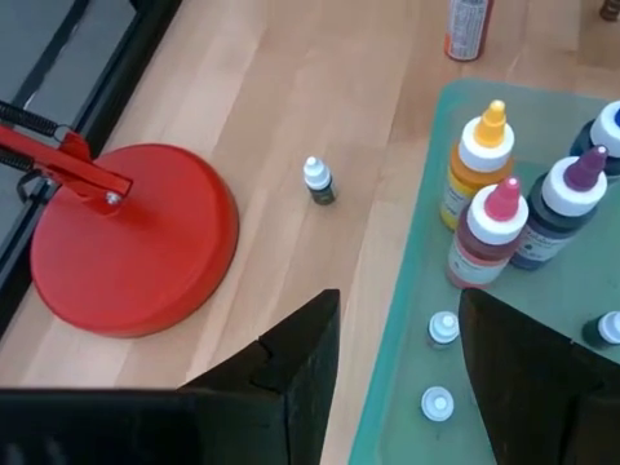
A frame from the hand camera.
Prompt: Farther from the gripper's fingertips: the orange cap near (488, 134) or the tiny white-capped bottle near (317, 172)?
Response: tiny white-capped bottle

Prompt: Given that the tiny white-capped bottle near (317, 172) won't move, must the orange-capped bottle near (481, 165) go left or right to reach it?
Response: left

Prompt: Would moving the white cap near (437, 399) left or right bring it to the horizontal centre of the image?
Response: left

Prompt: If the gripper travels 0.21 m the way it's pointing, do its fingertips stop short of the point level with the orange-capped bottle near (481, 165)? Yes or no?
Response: no

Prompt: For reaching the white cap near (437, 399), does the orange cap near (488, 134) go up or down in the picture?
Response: down

